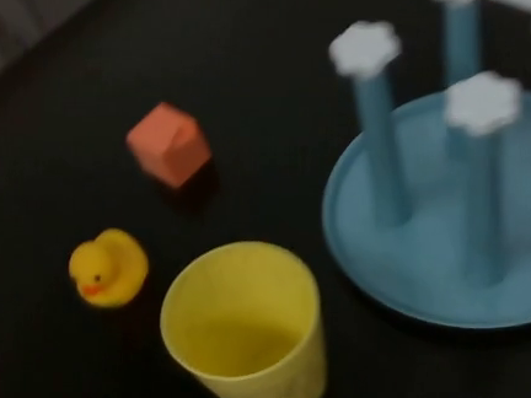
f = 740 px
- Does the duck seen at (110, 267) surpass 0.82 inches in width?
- yep
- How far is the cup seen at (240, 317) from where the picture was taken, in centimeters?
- It's roughly 42 centimeters from the lens.
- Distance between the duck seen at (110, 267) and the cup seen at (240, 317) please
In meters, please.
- Straight line: 0.10 meters.
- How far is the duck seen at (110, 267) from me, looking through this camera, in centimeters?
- It's 46 centimeters away.
